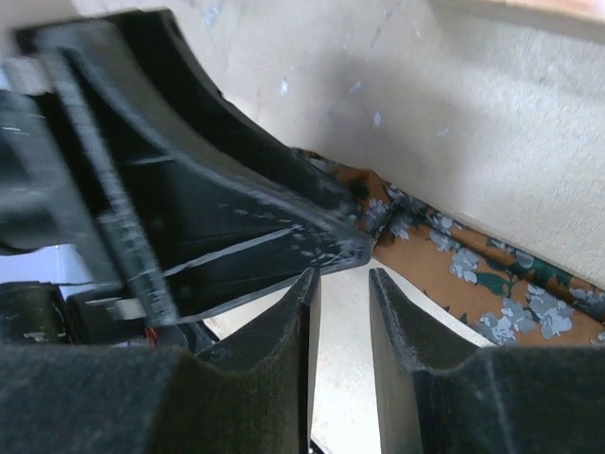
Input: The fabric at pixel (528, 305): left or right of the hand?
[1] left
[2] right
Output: [2] right
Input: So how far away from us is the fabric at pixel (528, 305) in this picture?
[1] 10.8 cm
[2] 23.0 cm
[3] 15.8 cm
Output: [3] 15.8 cm
